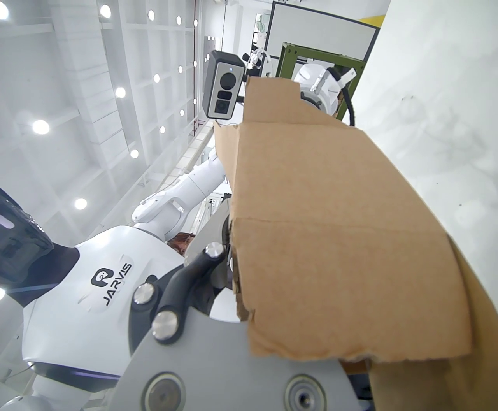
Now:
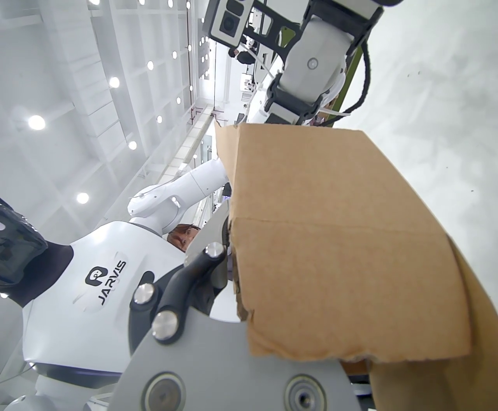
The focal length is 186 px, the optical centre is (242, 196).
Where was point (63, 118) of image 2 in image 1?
[68, 124]
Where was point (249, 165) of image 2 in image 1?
moved
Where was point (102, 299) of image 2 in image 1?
[107, 299]
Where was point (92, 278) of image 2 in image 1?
[97, 279]
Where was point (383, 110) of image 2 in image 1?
[378, 129]
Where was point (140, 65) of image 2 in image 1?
[146, 78]
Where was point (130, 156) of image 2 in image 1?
[131, 164]
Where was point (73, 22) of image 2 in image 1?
[84, 33]
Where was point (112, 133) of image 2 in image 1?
[115, 141]
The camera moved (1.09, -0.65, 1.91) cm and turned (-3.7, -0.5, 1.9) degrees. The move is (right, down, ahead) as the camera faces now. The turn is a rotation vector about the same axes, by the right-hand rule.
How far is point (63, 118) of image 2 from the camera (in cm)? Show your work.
Match in image 1: (68, 124)
Lens distortion: too large to triangulate
Depth ≈ 345.9 cm
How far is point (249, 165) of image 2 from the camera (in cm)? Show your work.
Match in image 1: it moved, so can't triangulate
Depth ≈ 8.4 cm
